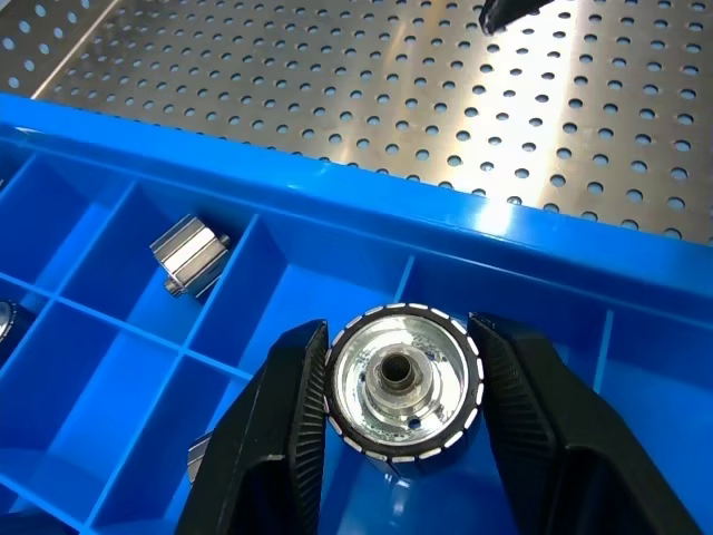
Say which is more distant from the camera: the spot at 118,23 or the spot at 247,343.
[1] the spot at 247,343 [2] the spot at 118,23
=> 2
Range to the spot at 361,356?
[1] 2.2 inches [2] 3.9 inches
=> 2
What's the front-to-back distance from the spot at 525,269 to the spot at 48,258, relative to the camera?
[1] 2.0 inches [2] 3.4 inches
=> 2
